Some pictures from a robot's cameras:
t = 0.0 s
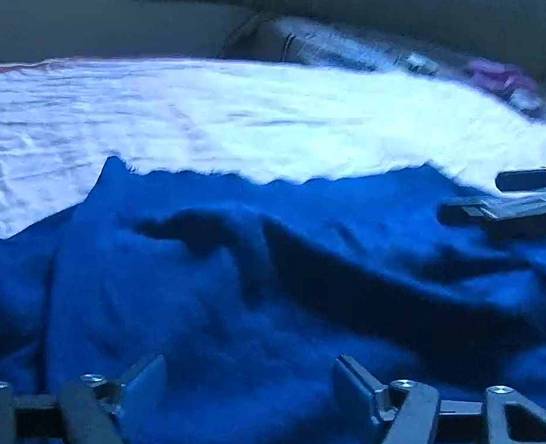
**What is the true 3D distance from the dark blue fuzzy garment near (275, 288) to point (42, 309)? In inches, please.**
4.6 inches.

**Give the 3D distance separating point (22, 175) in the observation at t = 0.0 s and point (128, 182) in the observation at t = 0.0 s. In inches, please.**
3.6 inches.

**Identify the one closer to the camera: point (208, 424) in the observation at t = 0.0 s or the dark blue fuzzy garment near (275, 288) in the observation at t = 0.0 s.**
Point (208, 424) in the observation at t = 0.0 s.

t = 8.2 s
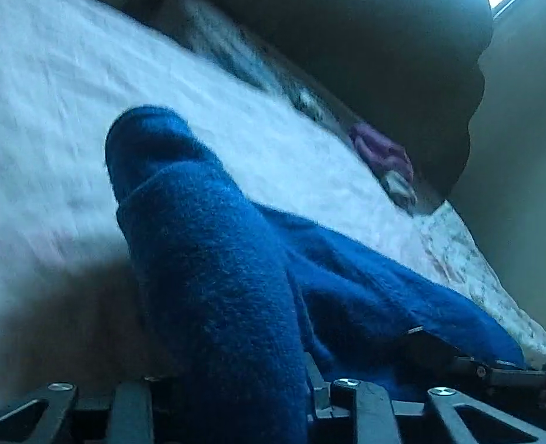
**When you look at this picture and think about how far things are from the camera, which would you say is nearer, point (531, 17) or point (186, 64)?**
Point (186, 64).

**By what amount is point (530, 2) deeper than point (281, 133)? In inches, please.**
37.9 inches.

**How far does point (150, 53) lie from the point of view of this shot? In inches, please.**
17.3 inches.

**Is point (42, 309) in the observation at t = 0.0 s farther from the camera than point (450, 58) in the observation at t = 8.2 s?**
No.

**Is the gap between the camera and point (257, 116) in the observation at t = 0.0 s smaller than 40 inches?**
Yes.

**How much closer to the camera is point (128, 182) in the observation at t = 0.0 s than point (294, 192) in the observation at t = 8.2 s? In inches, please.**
6.1 inches.

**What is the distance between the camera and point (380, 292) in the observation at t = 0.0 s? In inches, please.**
8.9 inches.

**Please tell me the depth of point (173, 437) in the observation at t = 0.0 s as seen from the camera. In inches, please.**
6.3 inches.

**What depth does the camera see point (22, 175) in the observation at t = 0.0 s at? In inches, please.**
11.7 inches.

